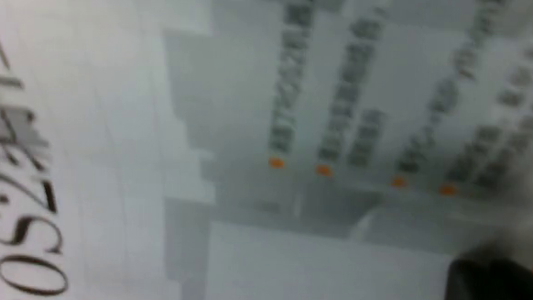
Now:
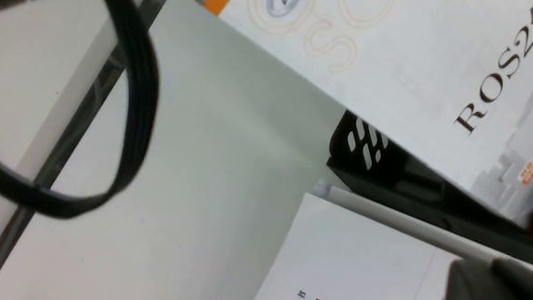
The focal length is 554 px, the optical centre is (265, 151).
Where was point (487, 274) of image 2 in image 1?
on the gripper
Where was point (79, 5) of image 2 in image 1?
out of view
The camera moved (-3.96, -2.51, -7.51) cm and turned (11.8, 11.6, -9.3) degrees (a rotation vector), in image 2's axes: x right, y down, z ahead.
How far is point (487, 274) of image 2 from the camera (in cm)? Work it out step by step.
Match in image 1: it moves with the camera, so can't triangulate
Depth by eye ~ 10.6 cm
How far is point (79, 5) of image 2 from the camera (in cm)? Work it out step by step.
Match in image 1: out of view, so can't triangulate
Depth by eye ~ 73.4 cm
